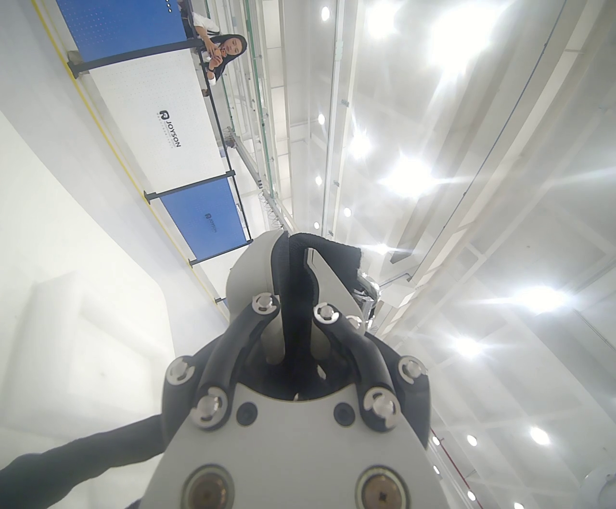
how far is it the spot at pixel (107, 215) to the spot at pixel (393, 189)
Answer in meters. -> The distance is about 4.850 m.
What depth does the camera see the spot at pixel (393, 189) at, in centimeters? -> Depth: 488.7 cm.
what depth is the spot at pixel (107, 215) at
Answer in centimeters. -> Depth: 186.0 cm.
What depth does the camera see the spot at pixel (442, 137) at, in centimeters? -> Depth: 365.6 cm.
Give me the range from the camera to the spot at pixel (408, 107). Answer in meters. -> I'd estimate 3.870 m.
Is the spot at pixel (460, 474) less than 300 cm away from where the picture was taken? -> no
